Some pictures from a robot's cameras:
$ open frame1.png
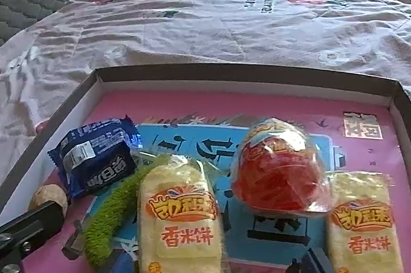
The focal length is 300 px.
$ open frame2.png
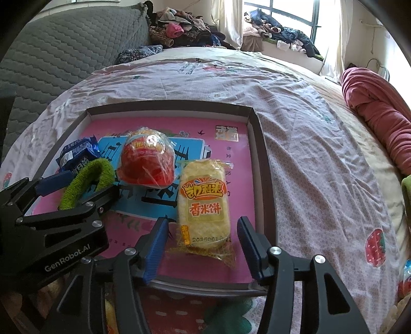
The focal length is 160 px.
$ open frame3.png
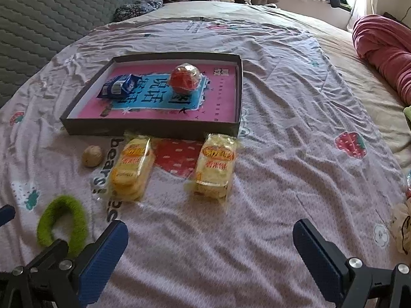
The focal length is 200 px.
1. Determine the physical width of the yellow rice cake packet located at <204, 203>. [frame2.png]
3.9 cm
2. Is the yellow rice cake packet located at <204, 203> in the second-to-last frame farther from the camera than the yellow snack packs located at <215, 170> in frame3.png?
no
